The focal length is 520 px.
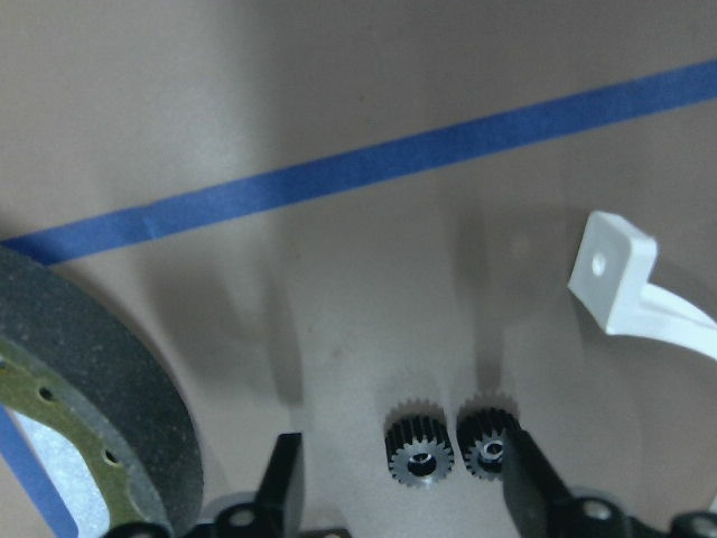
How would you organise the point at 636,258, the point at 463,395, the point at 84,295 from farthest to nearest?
the point at 463,395 > the point at 84,295 > the point at 636,258

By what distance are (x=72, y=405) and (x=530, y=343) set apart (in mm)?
128

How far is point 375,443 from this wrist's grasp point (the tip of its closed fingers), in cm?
1.6

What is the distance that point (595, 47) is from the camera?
0.13 m

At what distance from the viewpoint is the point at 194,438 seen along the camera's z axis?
166mm

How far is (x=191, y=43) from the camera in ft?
0.41

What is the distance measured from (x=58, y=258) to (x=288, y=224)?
0.210 feet

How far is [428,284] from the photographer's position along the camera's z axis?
15.2 cm

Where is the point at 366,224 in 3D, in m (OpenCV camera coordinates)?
(0.002, -0.013, 0.144)

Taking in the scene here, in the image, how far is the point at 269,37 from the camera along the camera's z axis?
0.410 feet

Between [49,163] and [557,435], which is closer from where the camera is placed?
[49,163]

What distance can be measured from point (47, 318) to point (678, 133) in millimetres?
171

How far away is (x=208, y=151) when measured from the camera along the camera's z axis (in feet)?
0.44

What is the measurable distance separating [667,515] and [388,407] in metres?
0.12

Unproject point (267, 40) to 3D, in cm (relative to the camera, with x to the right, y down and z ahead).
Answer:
(-2.3, -5.5, 12.5)

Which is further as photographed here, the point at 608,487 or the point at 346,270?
the point at 608,487

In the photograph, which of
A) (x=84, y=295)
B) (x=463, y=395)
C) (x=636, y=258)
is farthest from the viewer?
(x=463, y=395)

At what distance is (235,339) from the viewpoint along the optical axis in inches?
6.14

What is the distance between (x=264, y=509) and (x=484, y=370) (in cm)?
8.3

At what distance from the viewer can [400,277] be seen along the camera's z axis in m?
0.15

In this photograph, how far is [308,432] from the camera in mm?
171

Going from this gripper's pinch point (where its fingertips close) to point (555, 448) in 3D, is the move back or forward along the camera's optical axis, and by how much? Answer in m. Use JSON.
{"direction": "forward", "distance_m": 0.019}

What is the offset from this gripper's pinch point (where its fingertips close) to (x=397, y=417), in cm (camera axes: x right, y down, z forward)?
(-0.1, -0.9, 1.1)

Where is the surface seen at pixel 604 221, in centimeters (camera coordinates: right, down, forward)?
(6.4, -1.3, 13.8)

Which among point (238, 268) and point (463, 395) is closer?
point (238, 268)

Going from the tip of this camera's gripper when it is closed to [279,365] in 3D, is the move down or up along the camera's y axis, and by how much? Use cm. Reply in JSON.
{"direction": "up", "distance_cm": 2.8}
